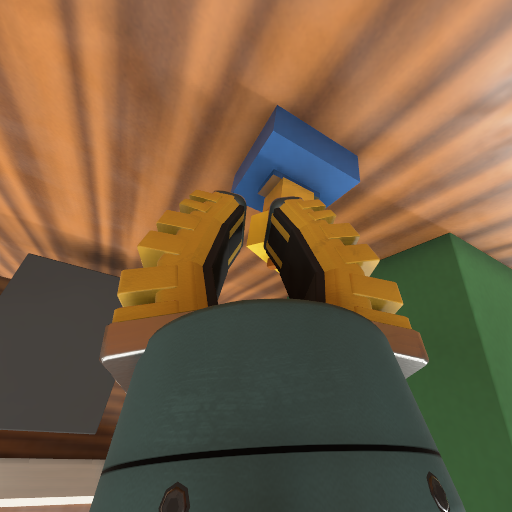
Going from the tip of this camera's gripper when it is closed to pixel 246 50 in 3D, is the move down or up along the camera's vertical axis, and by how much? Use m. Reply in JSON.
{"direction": "up", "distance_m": 0.115}

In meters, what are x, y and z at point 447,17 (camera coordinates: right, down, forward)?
(0.099, -0.124, 0.123)

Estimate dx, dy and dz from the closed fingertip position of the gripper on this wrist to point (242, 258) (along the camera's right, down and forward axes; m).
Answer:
(-0.023, 0.016, 0.280)

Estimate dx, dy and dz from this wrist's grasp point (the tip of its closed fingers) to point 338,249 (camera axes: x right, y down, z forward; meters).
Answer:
(0.030, 0.009, -0.030)

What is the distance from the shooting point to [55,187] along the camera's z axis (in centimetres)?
29.4

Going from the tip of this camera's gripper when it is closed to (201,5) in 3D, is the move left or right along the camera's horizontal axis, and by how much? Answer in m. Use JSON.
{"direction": "left", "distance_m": 0.030}

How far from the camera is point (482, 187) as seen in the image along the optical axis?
212 mm

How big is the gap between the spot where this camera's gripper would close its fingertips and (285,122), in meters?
0.10

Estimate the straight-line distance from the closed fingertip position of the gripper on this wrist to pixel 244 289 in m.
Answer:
0.42

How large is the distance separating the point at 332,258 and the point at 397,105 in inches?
5.80

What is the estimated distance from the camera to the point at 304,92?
0.16 meters

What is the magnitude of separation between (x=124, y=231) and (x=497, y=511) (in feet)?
1.59

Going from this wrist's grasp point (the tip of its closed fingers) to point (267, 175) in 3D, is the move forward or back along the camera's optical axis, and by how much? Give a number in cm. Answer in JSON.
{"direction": "forward", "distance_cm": 7.5}

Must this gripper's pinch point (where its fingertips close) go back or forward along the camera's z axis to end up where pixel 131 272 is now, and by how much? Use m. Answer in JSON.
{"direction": "back", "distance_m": 0.048}

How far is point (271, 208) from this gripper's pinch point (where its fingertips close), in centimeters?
1.4

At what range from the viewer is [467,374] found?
216 mm

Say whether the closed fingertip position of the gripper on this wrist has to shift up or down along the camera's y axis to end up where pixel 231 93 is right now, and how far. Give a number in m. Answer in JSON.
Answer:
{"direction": "up", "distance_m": 0.105}

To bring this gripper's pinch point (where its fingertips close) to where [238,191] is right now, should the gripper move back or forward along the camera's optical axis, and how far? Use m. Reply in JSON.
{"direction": "forward", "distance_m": 0.096}

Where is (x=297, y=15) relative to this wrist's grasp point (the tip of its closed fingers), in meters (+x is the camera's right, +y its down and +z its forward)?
(0.023, -0.120, 0.012)

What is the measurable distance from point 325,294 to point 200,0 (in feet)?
0.56
